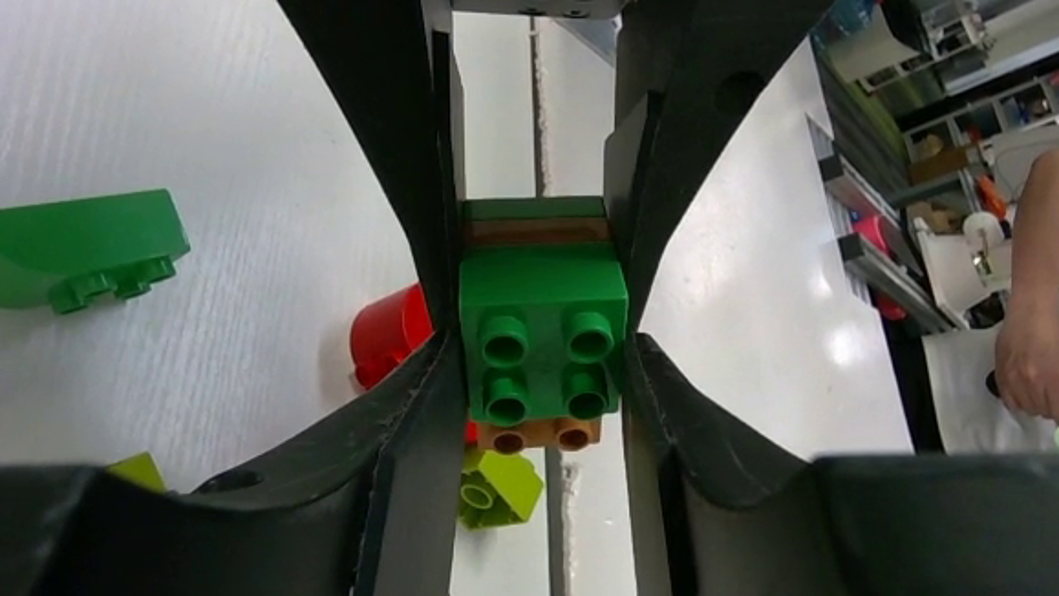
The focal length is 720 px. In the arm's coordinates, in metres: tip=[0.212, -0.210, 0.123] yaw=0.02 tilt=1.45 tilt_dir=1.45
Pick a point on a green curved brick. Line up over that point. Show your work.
Green curved brick: pixel (64, 253)
Going straight down, the gripper lands at: (545, 351)
Offset right in the picture: about -0.072 m
Offset up in the picture: about 0.032 m
Picture right, in the arm's axes = (cos(yaw), sin(yaw)) = (cos(0.02), sin(0.02)) = (1.000, 0.020)
Picture up, in the arm's axes = (-sin(yaw), cos(yaw)) = (-0.020, 1.000)
Move = offset right * picture right + offset up * picture up = -0.072 * (1.000, 0.020) + 0.032 * (-0.020, 1.000) = (-0.073, 0.031) m
New position = tip + move = (0.212, -0.210) + (-0.073, 0.031) = (0.139, -0.179) m
Distance to move = sqrt((-0.073)^2 + 0.031^2) = 0.079 m
Lined up before the move (within 0.02 m)? 0.079 >= 0.02, so no
